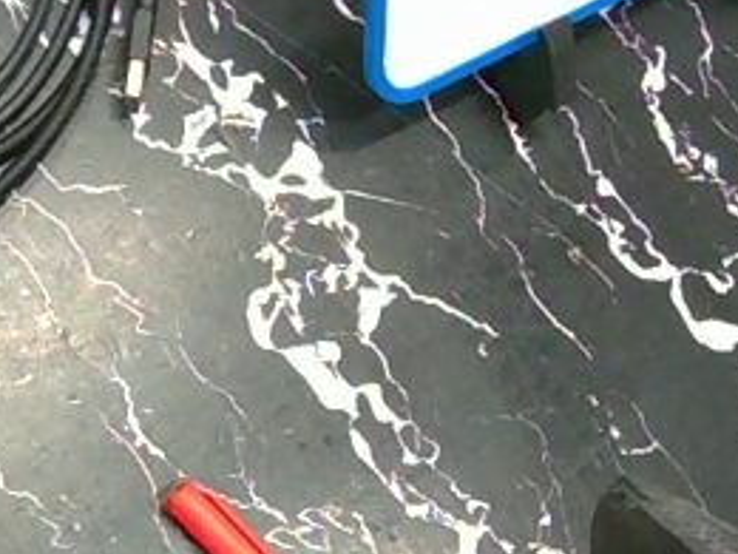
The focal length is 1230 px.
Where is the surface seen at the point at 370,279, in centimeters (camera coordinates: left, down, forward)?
(0.0, 0.1, 41.9)

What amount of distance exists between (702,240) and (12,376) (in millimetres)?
270

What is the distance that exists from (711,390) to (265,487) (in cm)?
18.2

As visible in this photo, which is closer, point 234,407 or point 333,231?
point 234,407

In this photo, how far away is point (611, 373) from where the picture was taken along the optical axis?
44.9 cm

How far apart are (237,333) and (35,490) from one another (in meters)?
0.082

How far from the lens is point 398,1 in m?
0.392

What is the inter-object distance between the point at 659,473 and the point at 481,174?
0.408ft

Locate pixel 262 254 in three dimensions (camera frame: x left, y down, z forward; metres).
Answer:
(0.036, -0.007, 0.404)

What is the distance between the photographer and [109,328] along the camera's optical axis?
0.375 meters

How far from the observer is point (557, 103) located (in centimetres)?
45.3

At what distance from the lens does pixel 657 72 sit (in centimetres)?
50.1

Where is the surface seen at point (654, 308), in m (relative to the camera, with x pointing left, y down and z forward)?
(-0.105, 0.012, 0.466)

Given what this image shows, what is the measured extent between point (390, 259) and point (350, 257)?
0.049 feet

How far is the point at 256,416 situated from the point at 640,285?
0.533 feet

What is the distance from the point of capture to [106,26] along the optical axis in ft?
1.292

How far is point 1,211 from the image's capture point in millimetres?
371

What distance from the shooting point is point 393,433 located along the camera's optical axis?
1.331 ft

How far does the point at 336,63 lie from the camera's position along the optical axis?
43.8 centimetres
